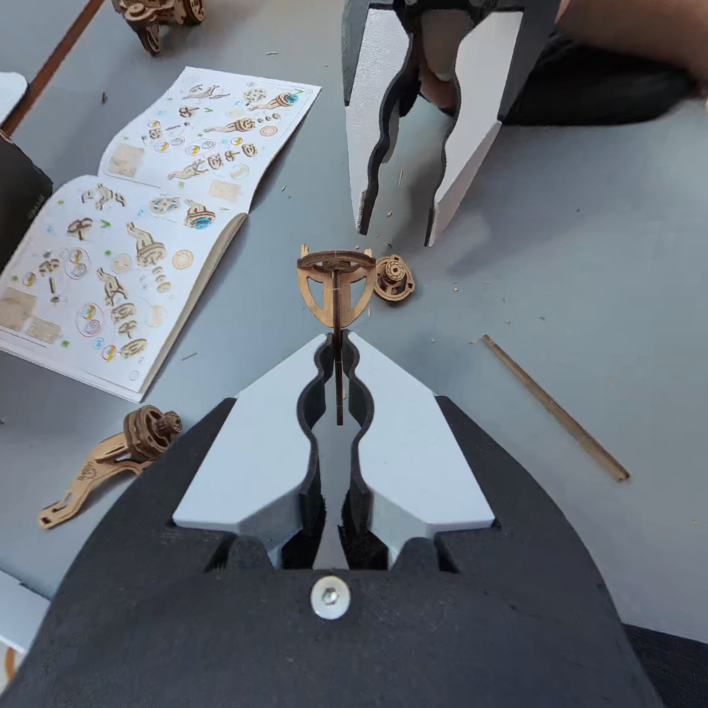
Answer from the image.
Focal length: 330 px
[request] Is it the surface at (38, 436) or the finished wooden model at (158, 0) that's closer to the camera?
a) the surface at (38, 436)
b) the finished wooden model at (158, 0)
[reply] a) the surface at (38, 436)
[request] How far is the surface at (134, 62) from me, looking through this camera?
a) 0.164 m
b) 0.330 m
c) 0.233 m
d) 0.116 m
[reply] b) 0.330 m
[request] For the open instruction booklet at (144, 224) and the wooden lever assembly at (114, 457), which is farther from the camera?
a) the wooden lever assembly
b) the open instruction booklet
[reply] b) the open instruction booklet
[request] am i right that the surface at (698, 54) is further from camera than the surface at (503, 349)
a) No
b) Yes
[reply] b) Yes
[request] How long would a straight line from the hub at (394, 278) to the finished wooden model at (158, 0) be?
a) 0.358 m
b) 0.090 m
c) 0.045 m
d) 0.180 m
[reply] a) 0.358 m
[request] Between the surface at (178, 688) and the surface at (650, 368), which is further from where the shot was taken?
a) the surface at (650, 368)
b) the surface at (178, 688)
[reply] a) the surface at (650, 368)
